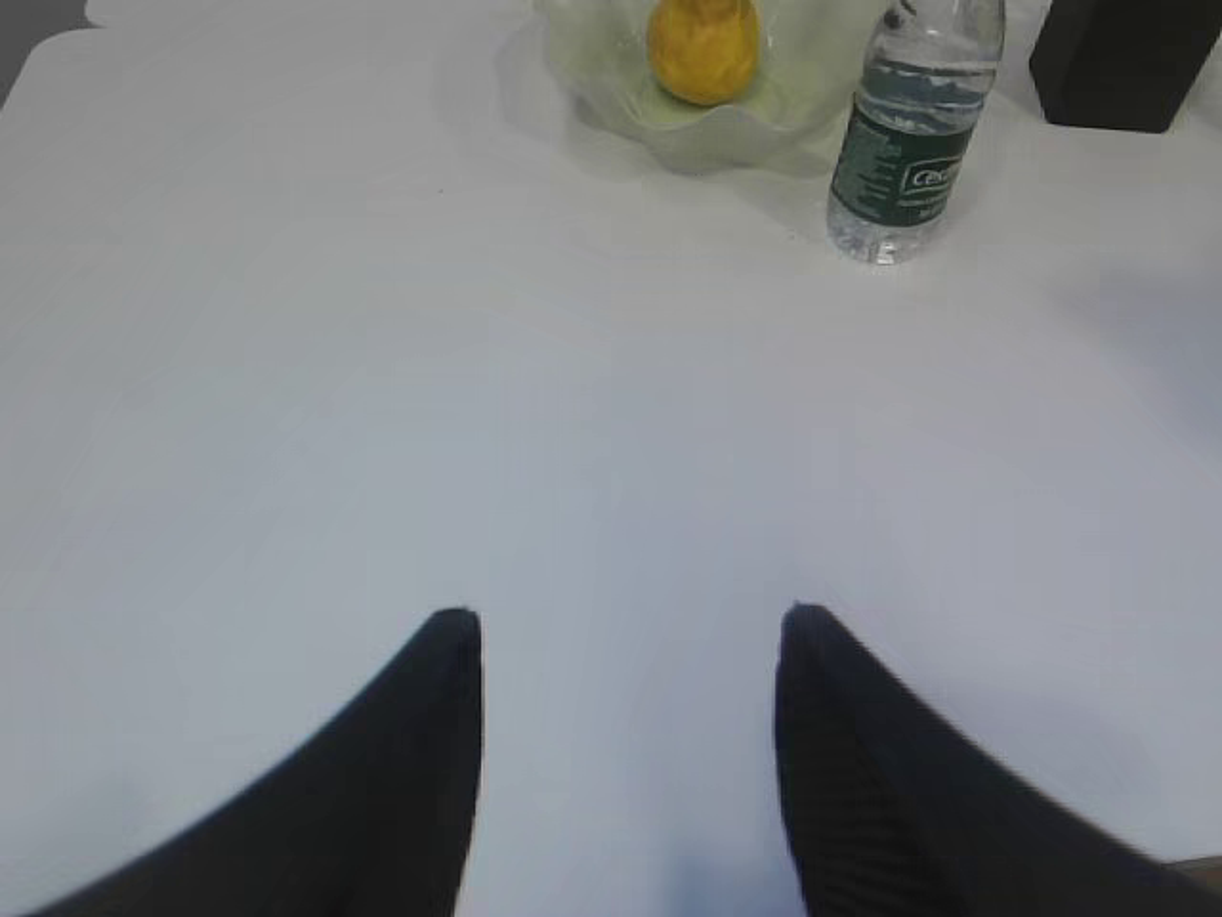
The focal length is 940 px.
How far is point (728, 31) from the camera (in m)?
0.543
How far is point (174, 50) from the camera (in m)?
0.613
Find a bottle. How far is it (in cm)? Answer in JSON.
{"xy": [936, 48], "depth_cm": 41.1}
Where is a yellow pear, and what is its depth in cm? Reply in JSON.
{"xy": [701, 39], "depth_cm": 54.3}
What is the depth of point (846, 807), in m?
0.090
